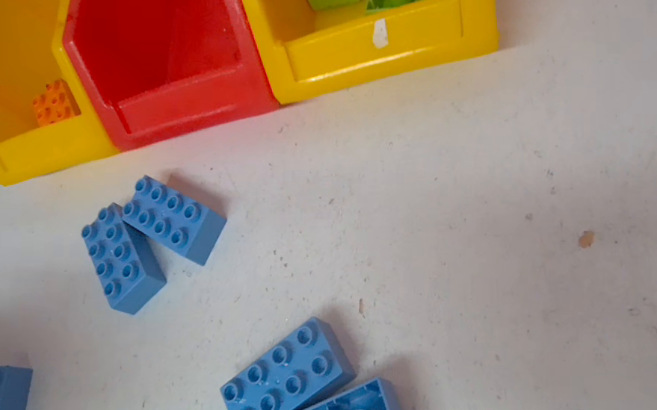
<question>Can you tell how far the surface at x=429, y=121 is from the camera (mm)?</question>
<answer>The surface at x=429, y=121 sits about 290 mm away.</answer>
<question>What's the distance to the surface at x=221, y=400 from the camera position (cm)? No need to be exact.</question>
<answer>27 cm from the camera.</answer>
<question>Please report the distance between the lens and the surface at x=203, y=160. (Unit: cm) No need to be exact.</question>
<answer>Maybe 35 cm.</answer>
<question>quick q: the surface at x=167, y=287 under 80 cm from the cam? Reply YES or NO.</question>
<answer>YES.</answer>
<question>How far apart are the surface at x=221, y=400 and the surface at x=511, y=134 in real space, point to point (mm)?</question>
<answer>The distance is about 207 mm.</answer>
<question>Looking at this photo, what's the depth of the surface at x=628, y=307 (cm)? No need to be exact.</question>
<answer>About 21 cm.</answer>
